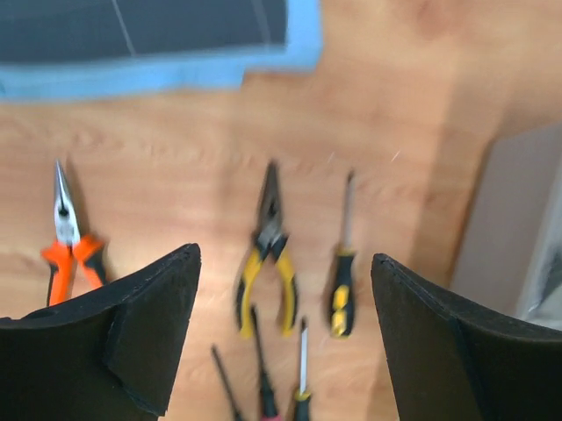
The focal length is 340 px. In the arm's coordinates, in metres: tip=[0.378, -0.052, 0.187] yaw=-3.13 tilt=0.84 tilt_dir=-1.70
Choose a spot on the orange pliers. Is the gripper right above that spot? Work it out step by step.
Orange pliers: pixel (71, 246)
Where the gripper would land: (259, 225)
Gap right in the image ≈ -0.157 m
Gap up in the image ≈ -0.018 m
Image right, in the arm's axes = (cos(yaw), sin(yaw)) = (cos(-3.13), sin(-3.13)) = (-1.000, -0.012)
Image up, in the arm's axes = (-sin(yaw), cos(yaw)) = (0.012, -1.000)
Move = gap right * image right + gap up * image up = -0.157 * (-1.000, -0.012) + (-0.018) * (0.012, -1.000) = (0.157, 0.020) m
Target = tip + move = (0.378, -0.052) + (0.157, 0.020) = (0.535, -0.032) m
Length of the move = sqrt(0.157^2 + 0.020^2) = 0.158 m
Lined up (within 0.02 m)? 0.158 >= 0.02, so no
